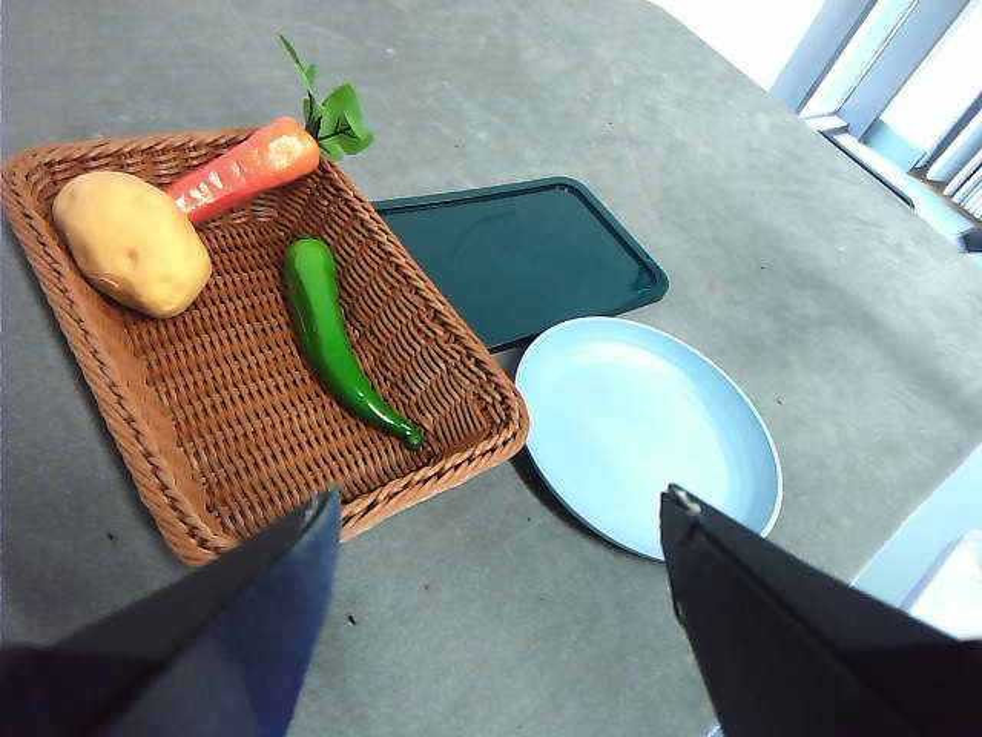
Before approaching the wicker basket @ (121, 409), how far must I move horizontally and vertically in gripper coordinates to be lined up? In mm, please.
170 mm to the left, then 54 mm down
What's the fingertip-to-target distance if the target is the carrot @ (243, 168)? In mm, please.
374 mm
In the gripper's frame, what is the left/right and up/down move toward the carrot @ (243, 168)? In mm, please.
161 mm to the left, then 37 mm up
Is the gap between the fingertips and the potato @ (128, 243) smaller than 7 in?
Nope
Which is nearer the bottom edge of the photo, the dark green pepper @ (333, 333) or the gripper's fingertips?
The gripper's fingertips
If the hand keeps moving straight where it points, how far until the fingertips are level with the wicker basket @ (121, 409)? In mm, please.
171 mm
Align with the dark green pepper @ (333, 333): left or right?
Left
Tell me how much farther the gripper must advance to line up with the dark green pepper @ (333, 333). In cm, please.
27.9 cm
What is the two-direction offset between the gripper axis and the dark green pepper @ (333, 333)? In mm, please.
100 mm to the left, then 53 mm down
